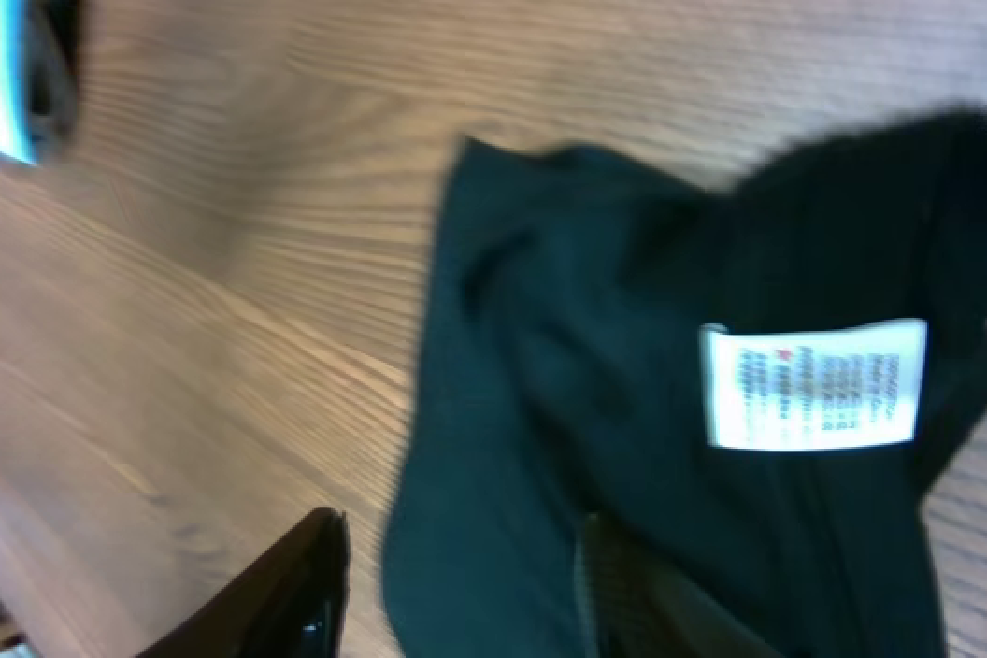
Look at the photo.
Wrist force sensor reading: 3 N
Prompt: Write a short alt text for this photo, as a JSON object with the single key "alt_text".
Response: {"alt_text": "A dark piece of fabric with a white printed tag lies on a wood-grain surface, with black gripper fingers at the bottom edge."}

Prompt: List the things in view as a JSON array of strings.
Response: ["dark fabric", "white printed tag", "wood-grain surface", "black gripper fingers", "partly visible black and light blue object at the top left"]

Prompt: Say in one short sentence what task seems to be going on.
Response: The gripper seems to be reaching for a piece of dark cloth, perhaps to pick it up or fold it.

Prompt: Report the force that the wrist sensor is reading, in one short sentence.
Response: The wrist force sensor reads 3 N.

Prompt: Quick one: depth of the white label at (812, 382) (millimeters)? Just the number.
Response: 181

